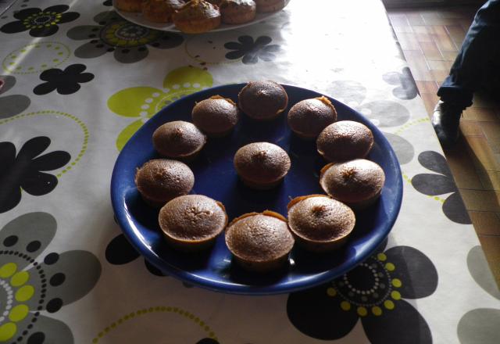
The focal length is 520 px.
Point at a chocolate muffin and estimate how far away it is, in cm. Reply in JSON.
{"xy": [319, 222], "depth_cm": 56.0}
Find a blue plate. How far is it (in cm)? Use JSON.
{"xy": [249, 201], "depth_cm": 62.5}
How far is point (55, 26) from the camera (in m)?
0.919
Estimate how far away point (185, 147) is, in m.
0.647
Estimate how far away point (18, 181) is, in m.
0.671
